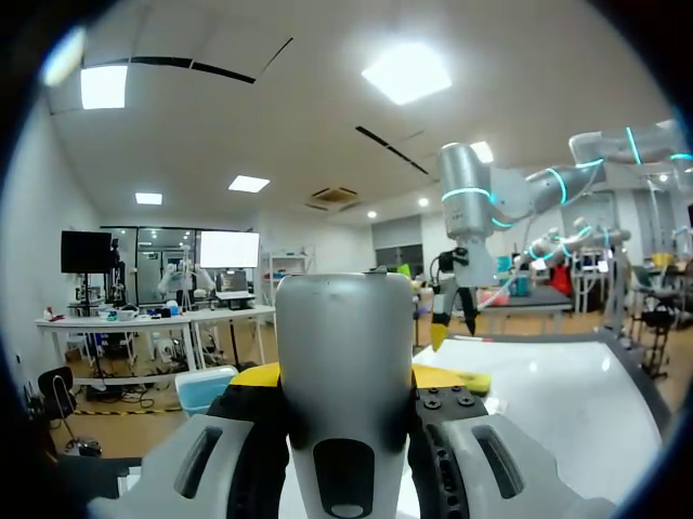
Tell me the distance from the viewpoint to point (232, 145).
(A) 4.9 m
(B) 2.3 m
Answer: (B)
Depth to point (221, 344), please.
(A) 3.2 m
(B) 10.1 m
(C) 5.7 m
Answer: (A)
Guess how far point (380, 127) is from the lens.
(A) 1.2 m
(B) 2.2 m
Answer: (B)
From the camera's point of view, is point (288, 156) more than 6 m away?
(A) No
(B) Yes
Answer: (A)
